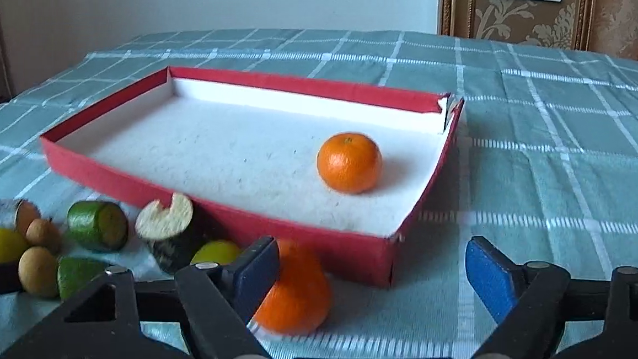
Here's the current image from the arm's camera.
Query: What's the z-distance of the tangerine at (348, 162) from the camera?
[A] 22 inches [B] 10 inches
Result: [B] 10 inches
